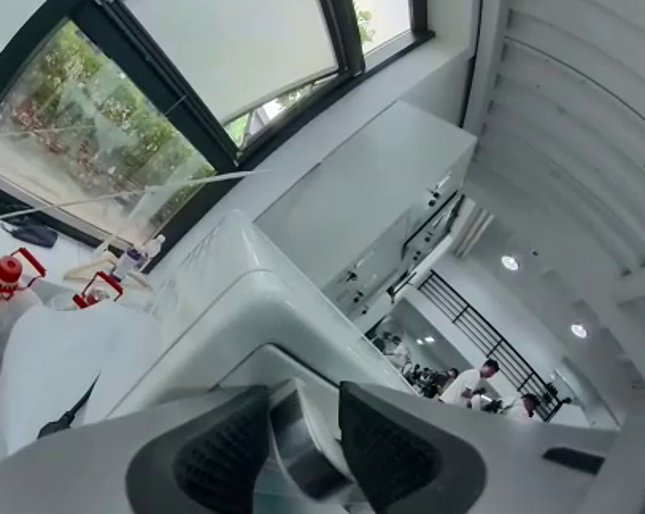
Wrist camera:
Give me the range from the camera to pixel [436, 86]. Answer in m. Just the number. 1.180
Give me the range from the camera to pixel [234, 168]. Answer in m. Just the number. 1.055
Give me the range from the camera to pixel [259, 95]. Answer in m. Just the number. 1.022
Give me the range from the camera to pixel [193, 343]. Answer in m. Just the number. 0.097
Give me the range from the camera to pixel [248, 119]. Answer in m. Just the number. 1.078
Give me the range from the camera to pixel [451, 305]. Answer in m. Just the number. 6.230
